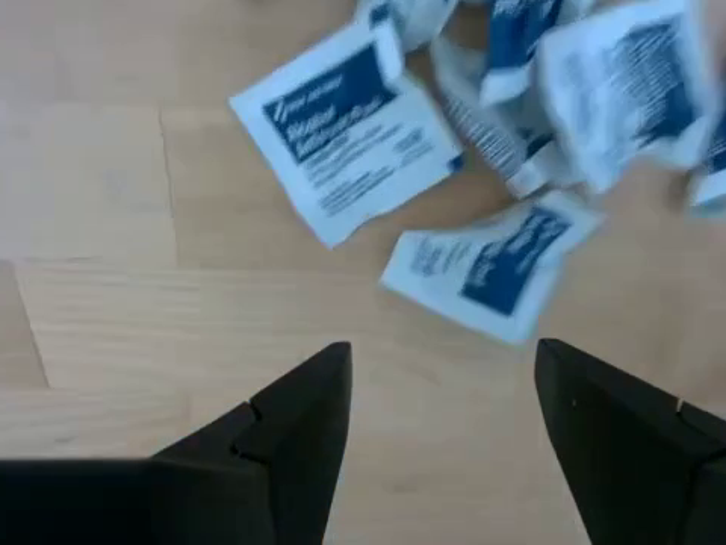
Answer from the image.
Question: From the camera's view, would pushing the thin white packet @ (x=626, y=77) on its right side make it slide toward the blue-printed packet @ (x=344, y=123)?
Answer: Yes.

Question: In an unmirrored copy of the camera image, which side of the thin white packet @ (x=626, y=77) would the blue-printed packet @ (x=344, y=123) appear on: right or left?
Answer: Left.

